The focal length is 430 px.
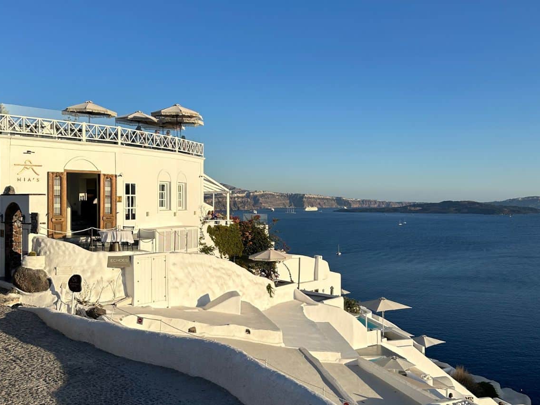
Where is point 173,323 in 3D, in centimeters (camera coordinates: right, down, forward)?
(-254, 317, 1136)

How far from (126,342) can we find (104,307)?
462cm

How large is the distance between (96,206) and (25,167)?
4.01 m

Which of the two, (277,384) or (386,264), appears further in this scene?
(386,264)

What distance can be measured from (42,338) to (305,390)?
631 cm

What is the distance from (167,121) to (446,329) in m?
29.4

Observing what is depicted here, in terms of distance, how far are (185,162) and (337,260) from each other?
5906 cm

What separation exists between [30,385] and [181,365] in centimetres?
234

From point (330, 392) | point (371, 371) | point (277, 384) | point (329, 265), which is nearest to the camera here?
point (277, 384)

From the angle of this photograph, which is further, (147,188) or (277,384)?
(147,188)

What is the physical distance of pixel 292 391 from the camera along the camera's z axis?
5534 millimetres

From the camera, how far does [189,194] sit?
2151 cm

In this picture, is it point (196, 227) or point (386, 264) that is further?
point (386, 264)

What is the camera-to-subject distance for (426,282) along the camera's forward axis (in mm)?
56703

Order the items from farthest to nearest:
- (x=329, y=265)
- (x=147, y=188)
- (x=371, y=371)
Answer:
(x=329, y=265) → (x=147, y=188) → (x=371, y=371)

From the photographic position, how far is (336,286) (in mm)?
30837

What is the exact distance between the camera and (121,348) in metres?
8.25

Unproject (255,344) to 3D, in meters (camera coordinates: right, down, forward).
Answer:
(-0.41, 4.09, 12.49)

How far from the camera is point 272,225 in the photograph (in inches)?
1126

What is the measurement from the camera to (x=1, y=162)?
1429 centimetres

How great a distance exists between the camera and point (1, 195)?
14386mm

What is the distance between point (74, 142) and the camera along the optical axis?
52.5 ft

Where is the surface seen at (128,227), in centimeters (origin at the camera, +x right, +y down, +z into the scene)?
(-583, 101, 1786)
